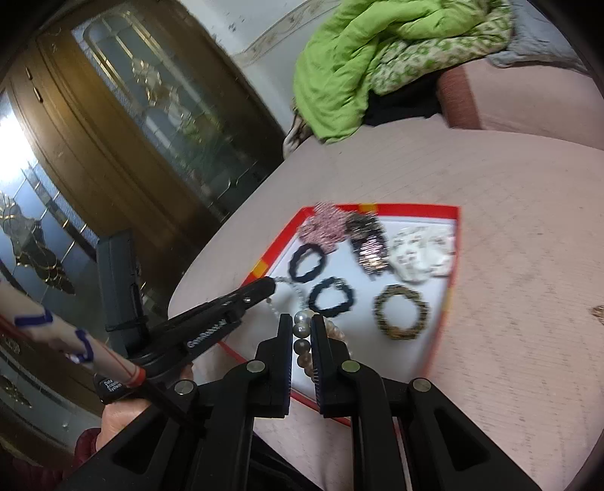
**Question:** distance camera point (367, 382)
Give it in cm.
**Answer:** 6.8 centimeters.

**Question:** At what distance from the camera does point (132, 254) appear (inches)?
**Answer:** 4.9 inches.

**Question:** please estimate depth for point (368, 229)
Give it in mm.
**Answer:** 250 millimeters.

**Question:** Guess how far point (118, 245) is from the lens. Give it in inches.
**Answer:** 4.7 inches.

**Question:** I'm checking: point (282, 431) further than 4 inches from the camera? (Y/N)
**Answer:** Y.

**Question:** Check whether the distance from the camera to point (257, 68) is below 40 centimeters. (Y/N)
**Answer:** N.

